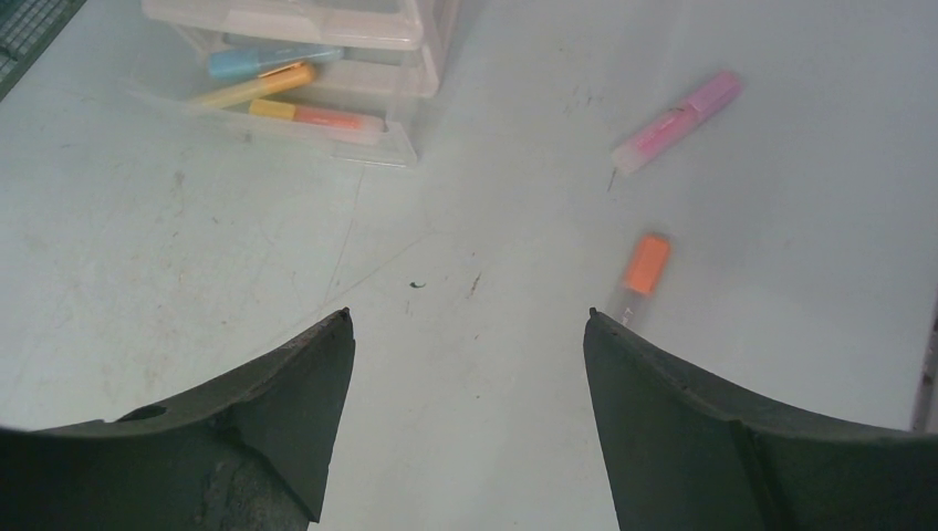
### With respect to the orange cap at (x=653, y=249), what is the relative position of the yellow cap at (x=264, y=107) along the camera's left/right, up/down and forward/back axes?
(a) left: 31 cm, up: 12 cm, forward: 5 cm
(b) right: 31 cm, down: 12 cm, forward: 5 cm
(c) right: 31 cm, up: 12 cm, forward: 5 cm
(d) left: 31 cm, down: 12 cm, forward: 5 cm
a

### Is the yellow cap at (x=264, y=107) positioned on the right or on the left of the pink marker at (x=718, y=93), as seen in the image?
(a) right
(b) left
b

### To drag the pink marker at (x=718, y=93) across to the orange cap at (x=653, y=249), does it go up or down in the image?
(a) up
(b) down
b

